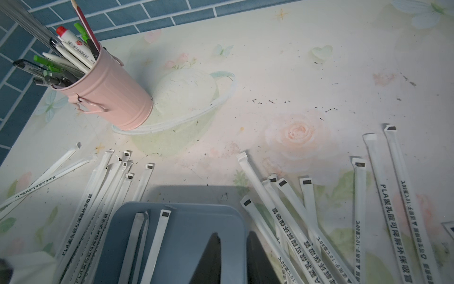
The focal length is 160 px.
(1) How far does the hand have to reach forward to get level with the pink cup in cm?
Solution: Roughly 21.2 cm.
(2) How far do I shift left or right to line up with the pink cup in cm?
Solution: It comes to 19.9 cm to the left.
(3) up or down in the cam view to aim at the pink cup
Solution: Should be up.
